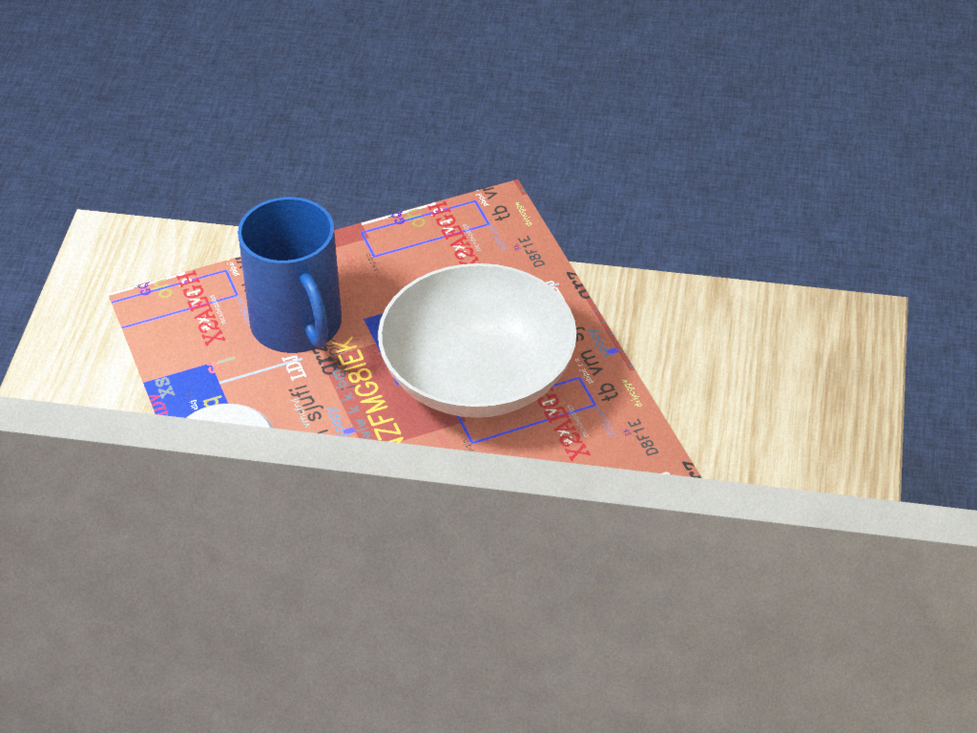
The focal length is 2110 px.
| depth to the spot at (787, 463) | 6 ft. |
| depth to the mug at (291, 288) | 6 ft. |
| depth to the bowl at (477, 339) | 6 ft. |
